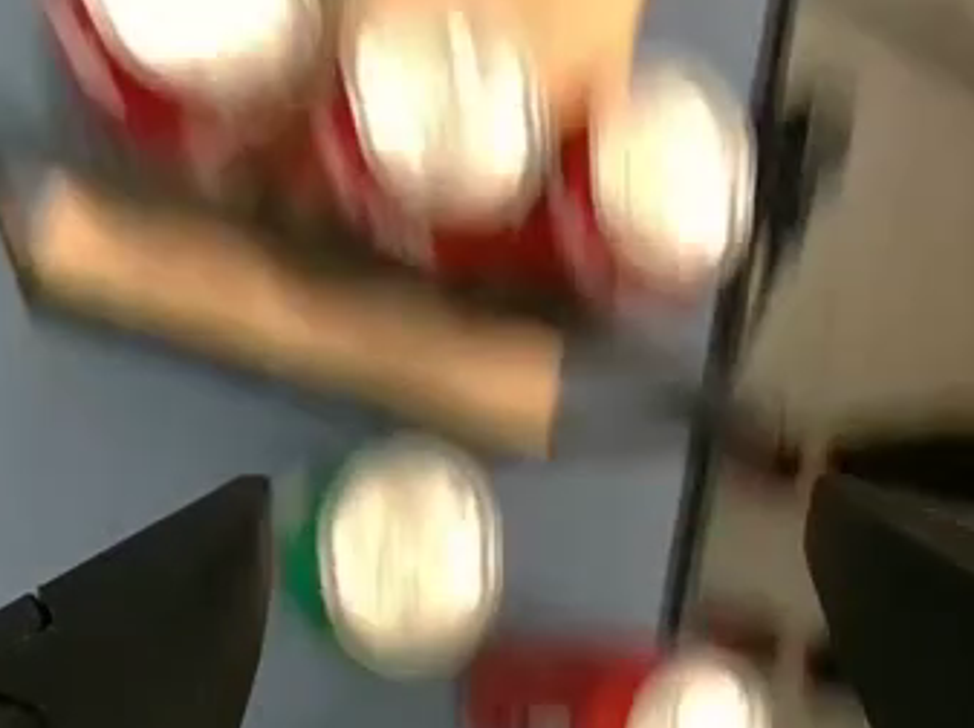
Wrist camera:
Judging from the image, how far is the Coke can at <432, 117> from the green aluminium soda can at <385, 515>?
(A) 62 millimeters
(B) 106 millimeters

(B) 106 millimeters

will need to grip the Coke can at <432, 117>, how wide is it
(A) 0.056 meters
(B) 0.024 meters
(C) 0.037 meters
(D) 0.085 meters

(A) 0.056 meters

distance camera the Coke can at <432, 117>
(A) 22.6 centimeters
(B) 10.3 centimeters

(A) 22.6 centimeters

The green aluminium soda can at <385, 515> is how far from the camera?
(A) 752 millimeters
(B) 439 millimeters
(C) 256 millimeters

(C) 256 millimeters

